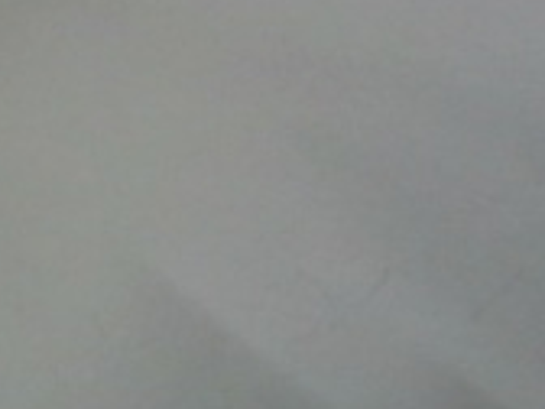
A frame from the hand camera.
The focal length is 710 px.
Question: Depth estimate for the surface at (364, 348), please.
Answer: That's 13.4 centimeters.

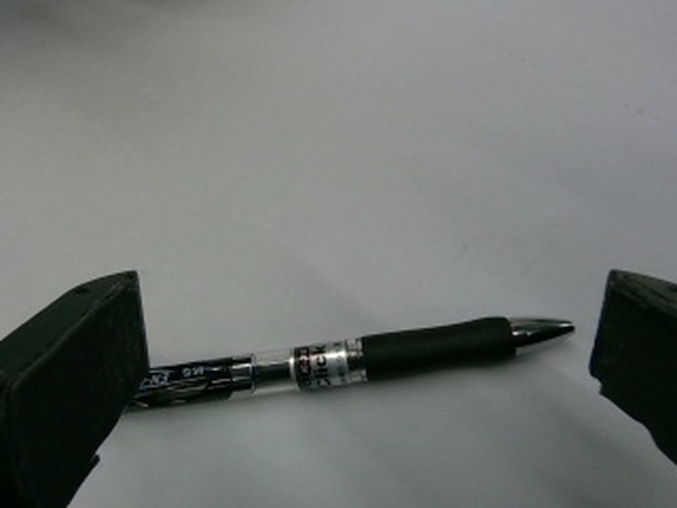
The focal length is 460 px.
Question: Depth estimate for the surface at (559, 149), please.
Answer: That's 15.7 centimeters.

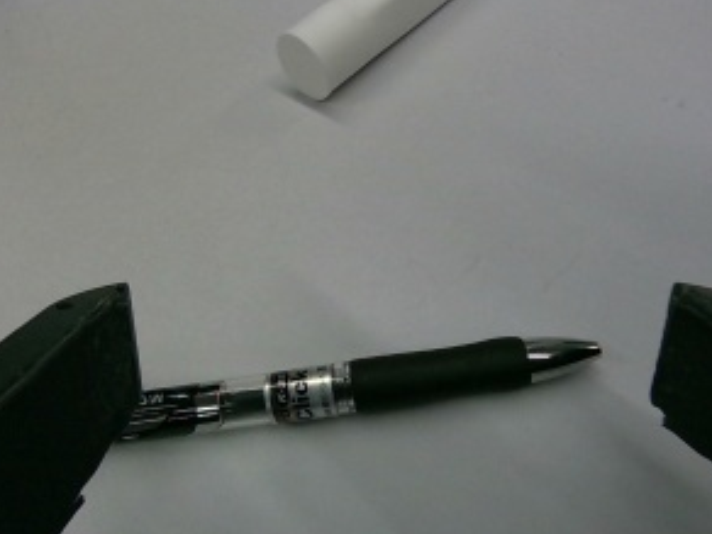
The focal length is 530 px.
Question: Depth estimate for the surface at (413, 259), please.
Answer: That's 14.3 centimeters.

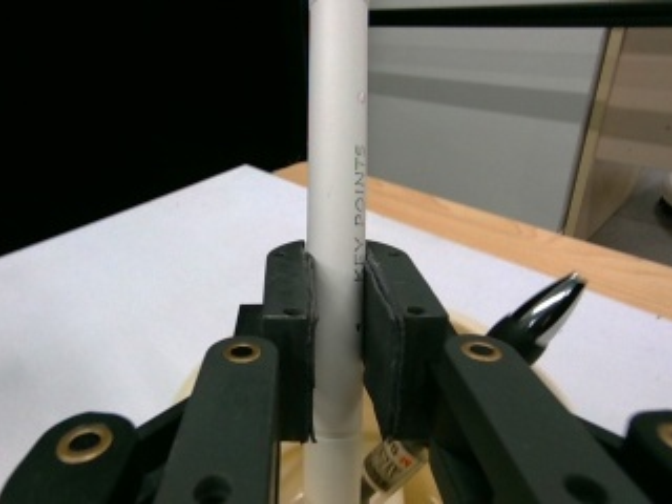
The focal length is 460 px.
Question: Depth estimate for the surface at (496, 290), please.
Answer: That's 30.4 centimeters.

